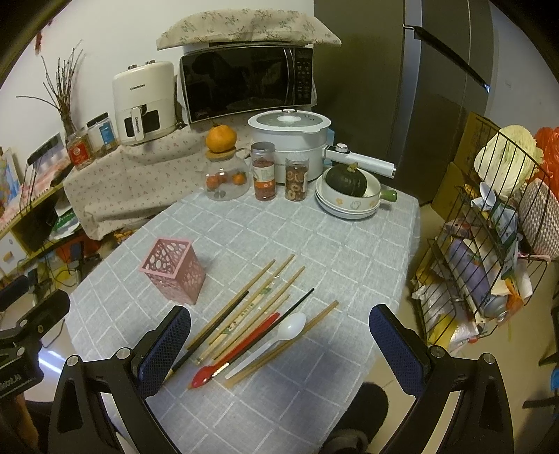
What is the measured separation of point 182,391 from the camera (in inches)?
9.25

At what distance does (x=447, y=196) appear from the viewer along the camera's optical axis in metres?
0.872

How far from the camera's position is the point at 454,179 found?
0.802 m

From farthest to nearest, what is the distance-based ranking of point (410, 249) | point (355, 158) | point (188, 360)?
point (355, 158) → point (410, 249) → point (188, 360)

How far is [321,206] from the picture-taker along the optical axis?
554 millimetres

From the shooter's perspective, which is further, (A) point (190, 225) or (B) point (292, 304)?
(A) point (190, 225)

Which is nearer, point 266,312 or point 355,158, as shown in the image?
point 266,312

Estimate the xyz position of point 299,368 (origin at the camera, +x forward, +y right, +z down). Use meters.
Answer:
(0.273, 0.030, 0.212)

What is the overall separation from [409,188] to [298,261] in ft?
2.236

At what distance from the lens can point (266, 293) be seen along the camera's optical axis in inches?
14.55

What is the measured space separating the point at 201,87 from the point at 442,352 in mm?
757

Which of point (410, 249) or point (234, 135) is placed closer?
point (410, 249)

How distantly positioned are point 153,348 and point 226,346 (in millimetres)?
269

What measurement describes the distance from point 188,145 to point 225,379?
715 millimetres

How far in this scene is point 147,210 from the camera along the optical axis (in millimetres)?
714

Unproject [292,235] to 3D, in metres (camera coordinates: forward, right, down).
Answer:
(0.480, 0.030, 0.018)

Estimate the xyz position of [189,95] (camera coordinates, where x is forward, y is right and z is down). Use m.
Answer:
(0.542, -0.279, -0.419)

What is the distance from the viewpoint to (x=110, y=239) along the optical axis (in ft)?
2.720

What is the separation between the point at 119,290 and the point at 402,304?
31.66 inches

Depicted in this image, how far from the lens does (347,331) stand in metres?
0.315

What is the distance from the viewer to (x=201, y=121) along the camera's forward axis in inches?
26.18

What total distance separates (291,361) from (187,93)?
0.741 meters

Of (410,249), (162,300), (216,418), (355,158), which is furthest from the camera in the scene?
(355,158)
